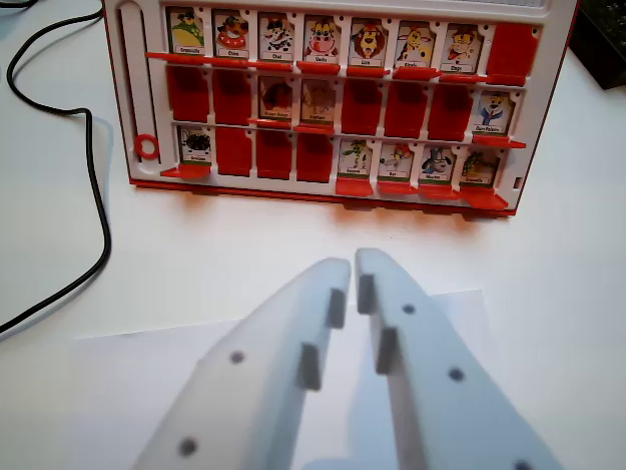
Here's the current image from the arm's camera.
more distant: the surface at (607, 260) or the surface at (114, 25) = surface at (607, 260)
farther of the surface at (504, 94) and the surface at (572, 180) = surface at (572, 180)
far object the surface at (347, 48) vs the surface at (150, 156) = surface at (150, 156)
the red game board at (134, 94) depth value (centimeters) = 25.4
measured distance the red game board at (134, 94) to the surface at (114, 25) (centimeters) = 4.5
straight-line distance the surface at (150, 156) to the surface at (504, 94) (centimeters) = 26.7
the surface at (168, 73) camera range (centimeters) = 24.5
